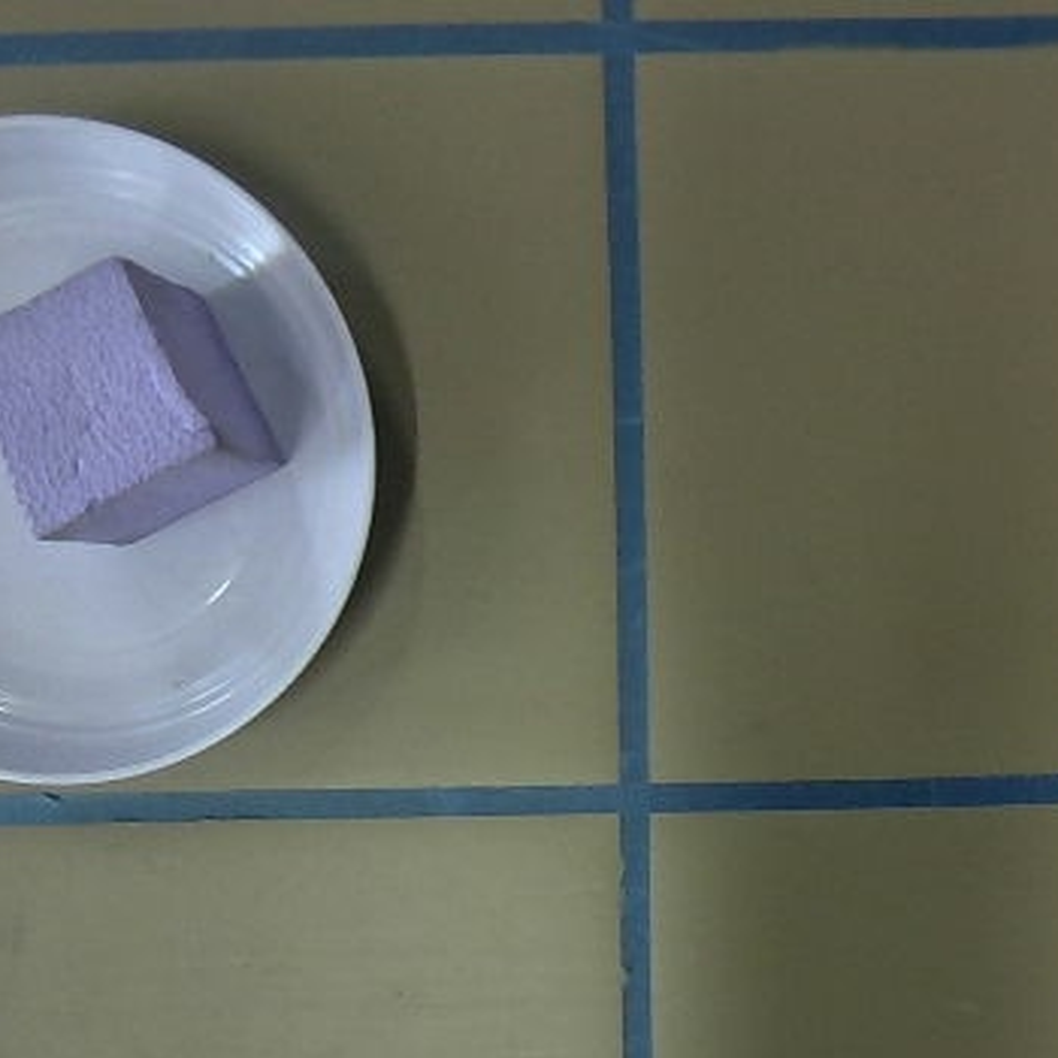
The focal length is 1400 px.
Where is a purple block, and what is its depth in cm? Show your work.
Position in the image: (104, 385)
Opposite edges: (53, 288), (169, 521)
Size in pixels = √((169 − 53)² + (521 − 288)²) = 260 px
Real size ≈ 7.3 cm
Depth = focal length × real size ÷ size in pixels = 1400 × 7.3 ÷ 260 = 39.3 cm
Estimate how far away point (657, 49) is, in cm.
43.2
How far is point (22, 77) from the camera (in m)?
0.431
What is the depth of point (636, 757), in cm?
45.5
